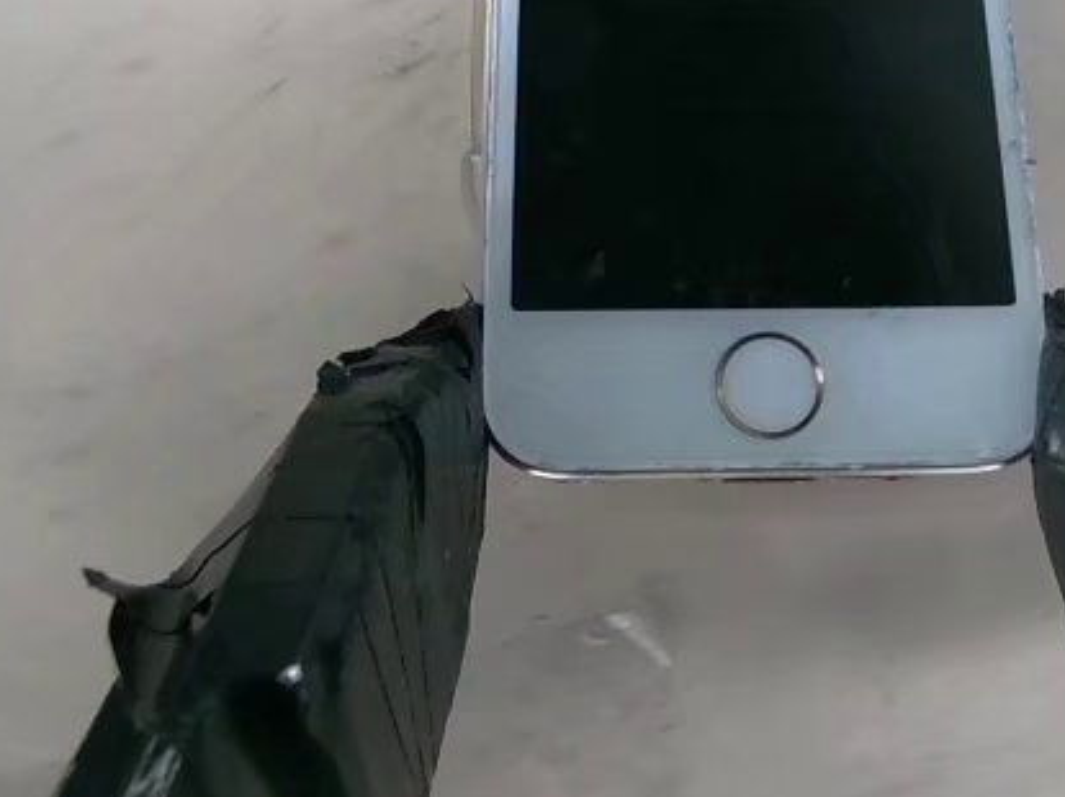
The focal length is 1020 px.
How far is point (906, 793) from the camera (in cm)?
10.8
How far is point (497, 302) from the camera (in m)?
0.10
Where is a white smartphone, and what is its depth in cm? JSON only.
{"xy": [760, 255], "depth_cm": 9.8}
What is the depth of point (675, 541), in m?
0.11
